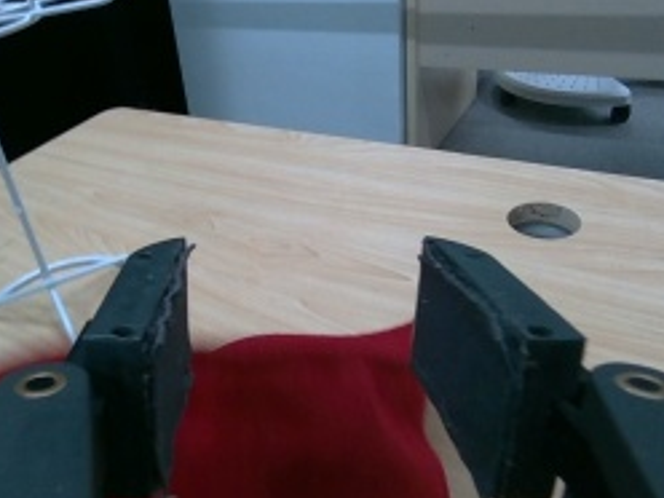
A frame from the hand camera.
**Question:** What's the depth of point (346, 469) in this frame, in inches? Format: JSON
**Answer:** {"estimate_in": 10.7}

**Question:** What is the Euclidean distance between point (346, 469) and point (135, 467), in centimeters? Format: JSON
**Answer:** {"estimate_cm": 21.3}

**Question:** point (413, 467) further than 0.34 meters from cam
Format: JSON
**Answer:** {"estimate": false}

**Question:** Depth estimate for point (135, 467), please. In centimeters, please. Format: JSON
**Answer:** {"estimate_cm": 7.4}

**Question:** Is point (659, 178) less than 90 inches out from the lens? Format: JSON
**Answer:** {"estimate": true}

